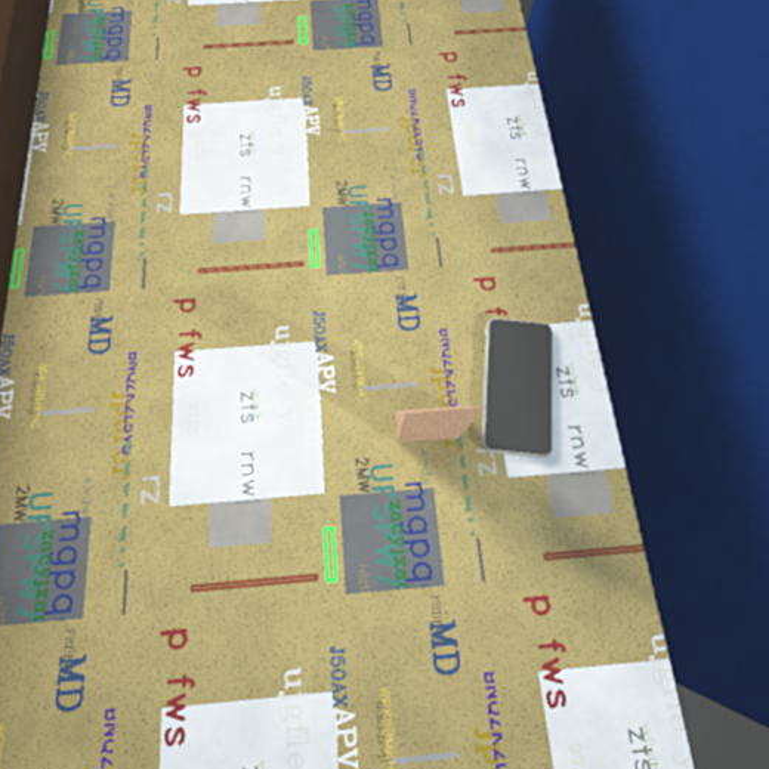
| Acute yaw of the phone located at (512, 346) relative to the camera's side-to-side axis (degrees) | 84 |
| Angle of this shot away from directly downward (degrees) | 17 |
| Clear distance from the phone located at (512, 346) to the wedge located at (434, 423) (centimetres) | 2.2 |
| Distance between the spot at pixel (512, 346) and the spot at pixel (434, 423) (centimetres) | 14.9 |
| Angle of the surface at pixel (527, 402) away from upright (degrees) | 90 |
